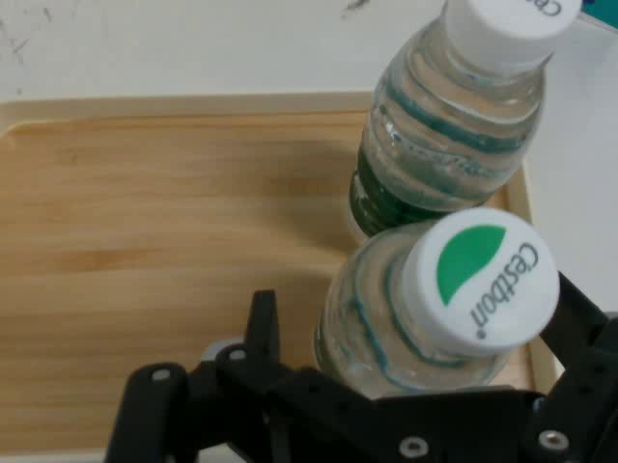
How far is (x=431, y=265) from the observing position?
0.453 feet

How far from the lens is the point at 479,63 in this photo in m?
0.164

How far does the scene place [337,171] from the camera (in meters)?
0.334

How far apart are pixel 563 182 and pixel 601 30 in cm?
10.9

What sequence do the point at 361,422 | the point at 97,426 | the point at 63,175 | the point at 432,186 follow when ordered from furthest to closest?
the point at 63,175
the point at 97,426
the point at 432,186
the point at 361,422

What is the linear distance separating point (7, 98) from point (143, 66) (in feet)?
0.255

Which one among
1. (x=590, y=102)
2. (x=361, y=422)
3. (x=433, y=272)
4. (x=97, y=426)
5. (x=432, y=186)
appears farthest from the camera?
(x=590, y=102)

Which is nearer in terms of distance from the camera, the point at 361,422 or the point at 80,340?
the point at 361,422

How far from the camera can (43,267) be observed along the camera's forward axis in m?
0.312

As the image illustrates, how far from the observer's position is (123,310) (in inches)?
12.08

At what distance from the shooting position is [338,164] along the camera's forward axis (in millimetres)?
336

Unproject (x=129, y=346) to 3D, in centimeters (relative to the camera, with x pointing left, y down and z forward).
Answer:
(9.2, 6.0, 30.2)

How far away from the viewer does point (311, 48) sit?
0.362 m

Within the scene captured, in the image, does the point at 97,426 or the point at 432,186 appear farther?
the point at 97,426

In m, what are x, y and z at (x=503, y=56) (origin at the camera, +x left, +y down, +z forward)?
(-0.052, -0.047, 0.158)

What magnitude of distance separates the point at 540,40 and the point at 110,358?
246 mm

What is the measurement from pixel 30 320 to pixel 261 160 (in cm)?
14.8

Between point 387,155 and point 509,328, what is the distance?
99mm

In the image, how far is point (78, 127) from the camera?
0.336m

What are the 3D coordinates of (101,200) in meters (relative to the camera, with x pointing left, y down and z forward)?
(0.115, -0.017, 0.324)

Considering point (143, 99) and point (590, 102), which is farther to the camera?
point (590, 102)

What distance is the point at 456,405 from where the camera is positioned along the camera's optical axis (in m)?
0.114

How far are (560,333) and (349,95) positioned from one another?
207 millimetres
